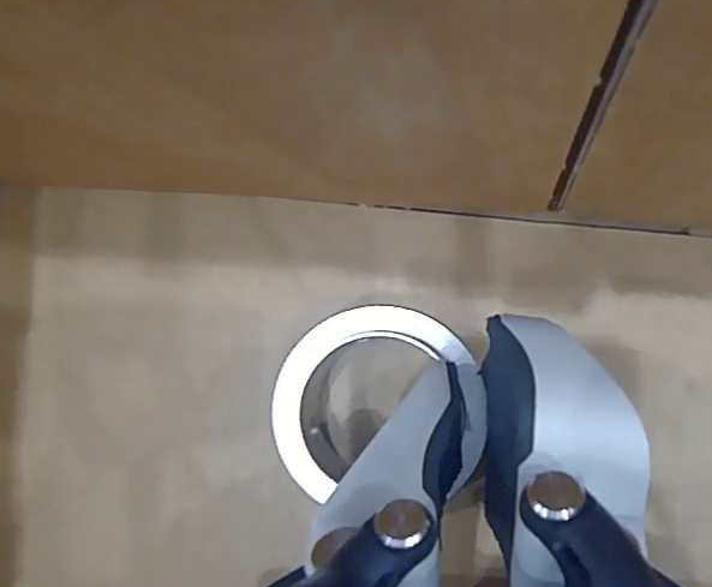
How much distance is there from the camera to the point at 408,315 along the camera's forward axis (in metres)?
0.136

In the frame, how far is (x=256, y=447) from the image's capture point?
0.479 feet

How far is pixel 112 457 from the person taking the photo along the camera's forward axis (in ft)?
0.513

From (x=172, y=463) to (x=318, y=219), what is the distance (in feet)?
0.233

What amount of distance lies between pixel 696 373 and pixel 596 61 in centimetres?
9.1

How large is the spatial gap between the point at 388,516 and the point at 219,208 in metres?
0.094

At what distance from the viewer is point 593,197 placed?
4.37 inches

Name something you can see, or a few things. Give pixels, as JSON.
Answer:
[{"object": "metal ring", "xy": [313, 408]}]

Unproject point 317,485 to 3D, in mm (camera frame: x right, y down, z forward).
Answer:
(-10, 46, 139)

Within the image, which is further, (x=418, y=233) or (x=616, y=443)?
(x=418, y=233)

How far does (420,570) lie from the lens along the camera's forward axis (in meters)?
0.080

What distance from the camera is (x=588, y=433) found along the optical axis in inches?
3.52

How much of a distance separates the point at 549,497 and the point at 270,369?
84mm

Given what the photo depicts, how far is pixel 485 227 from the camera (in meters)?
0.135

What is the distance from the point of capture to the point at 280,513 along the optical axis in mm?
144

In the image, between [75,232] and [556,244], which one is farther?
[75,232]

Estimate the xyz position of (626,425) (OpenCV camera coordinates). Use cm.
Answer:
(4.5, 2.2, 8.9)

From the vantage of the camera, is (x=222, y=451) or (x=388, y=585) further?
(x=222, y=451)
